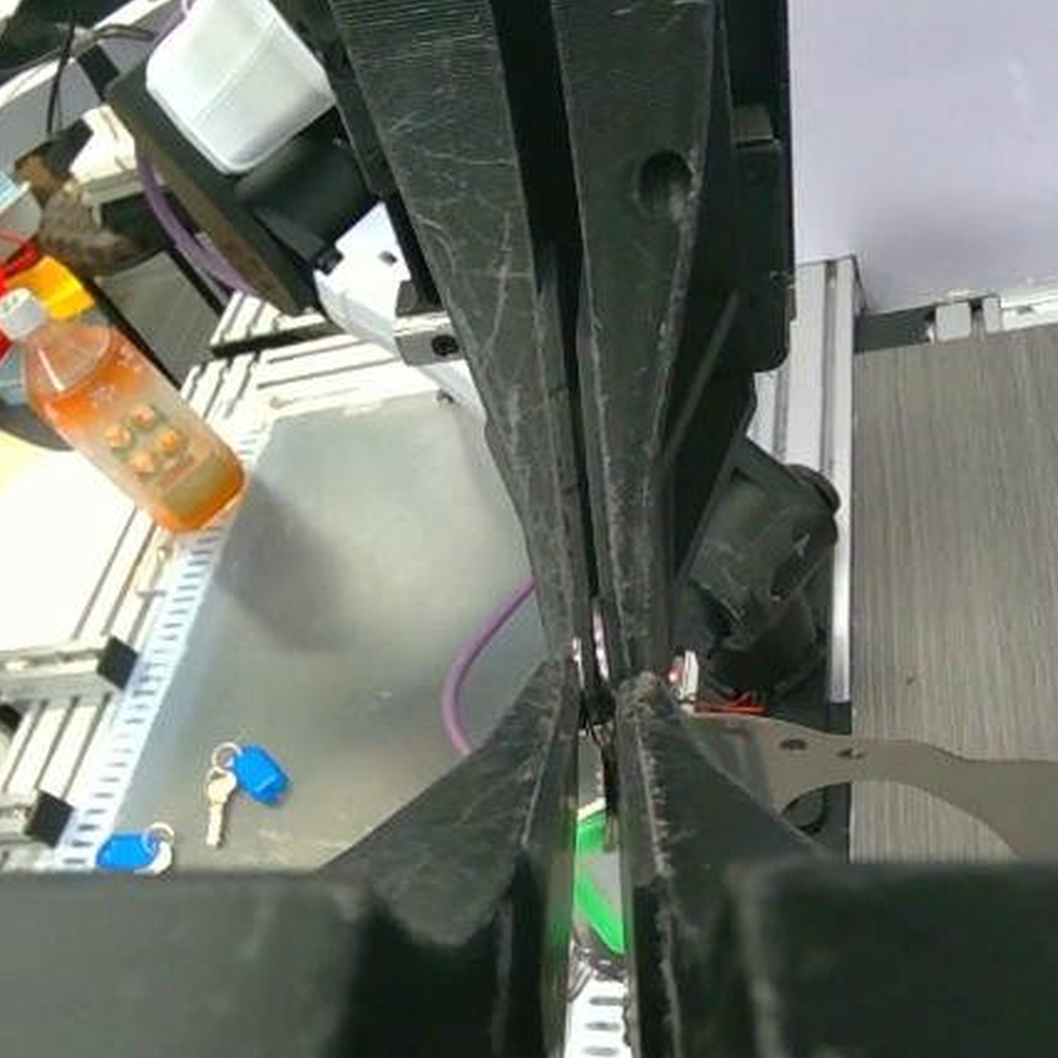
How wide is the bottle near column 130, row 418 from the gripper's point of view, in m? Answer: 0.08 m.
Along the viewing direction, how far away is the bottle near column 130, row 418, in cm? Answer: 73 cm.
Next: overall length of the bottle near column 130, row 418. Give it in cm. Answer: 20 cm.
